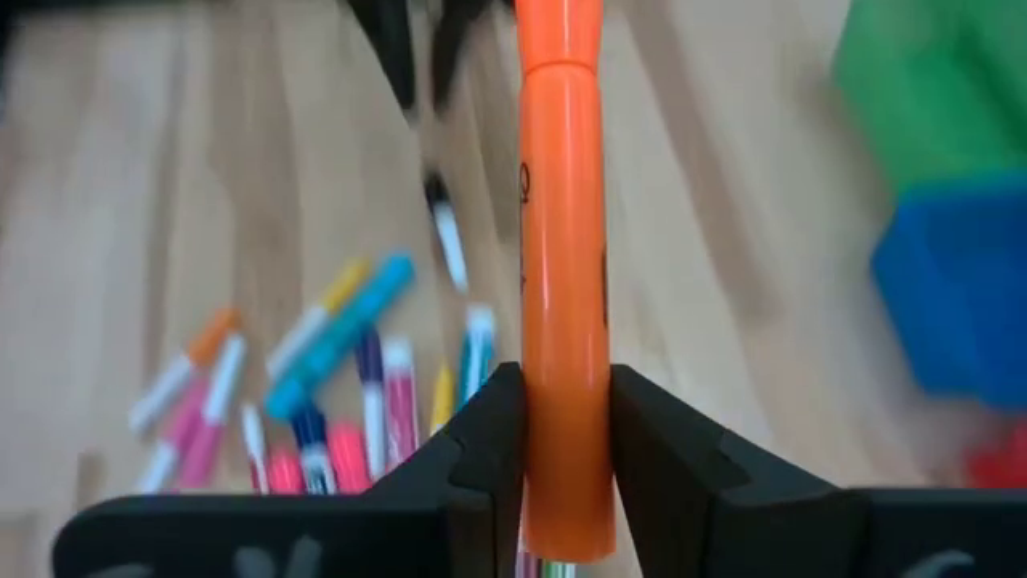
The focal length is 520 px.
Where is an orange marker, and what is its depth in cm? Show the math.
Pixel: (568, 504)
Edges: (521, 281), (605, 279)
Span in pixels = sqrt((605 - 521)^2 + (281 - 279)^2) = 84 px
Actual span: about 1.6 cm
Distance = focal length * actual span / span in pixels = 520 * 1.6 / 84 = 9.9 cm
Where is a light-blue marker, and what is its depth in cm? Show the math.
Pixel: (315, 363)
Edges: (270, 415), (410, 260)
Span in pixels = sqrt((410 - 270)^2 + (415 - 260)^2) = 209 px
Actual span: about 12.0 cm
Distance = focal length * actual span / span in pixels = 520 * 12.0 / 209 = 29.9 cm
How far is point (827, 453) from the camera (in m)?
0.29
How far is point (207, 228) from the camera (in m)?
0.35
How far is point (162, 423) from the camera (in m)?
0.31
